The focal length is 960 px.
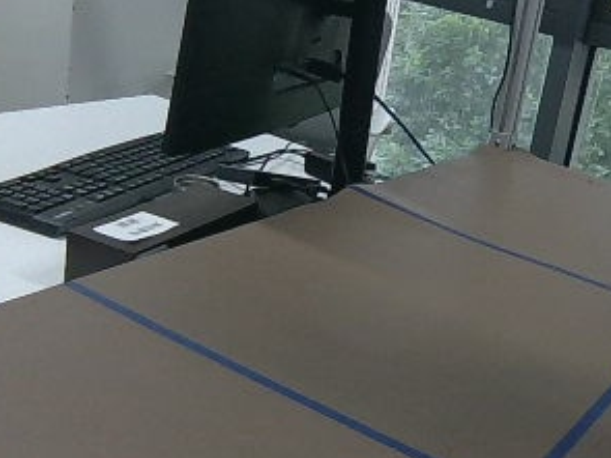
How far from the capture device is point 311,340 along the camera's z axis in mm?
752

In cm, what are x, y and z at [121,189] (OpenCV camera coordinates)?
(-23.1, -5.1, 126.2)

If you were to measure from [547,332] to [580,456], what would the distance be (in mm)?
190

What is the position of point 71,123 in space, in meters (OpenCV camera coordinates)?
(-0.358, -0.165, 1.548)

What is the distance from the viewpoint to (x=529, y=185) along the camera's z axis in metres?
1.215

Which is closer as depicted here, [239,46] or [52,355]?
[52,355]

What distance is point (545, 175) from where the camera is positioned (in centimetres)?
126.7

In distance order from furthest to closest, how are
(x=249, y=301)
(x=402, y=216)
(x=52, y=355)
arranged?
(x=402, y=216), (x=249, y=301), (x=52, y=355)

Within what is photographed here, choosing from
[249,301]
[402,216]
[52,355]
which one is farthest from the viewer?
[402,216]

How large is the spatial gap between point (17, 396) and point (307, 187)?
2.227ft

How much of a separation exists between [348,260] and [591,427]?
0.307 meters

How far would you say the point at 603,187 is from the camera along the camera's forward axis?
4.117 feet

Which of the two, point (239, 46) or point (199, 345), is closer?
point (199, 345)

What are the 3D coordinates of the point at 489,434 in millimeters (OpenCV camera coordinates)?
(126, 141, 653)

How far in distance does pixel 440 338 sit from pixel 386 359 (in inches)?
2.53

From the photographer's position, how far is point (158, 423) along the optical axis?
62.3 cm

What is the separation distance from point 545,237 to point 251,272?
36.3 centimetres

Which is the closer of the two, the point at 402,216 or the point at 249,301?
the point at 249,301

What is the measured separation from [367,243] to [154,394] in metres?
0.354

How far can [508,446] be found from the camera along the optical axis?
2.107ft

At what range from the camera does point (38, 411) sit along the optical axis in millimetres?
621

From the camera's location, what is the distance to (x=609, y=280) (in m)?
0.946

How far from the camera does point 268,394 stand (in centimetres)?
67.0
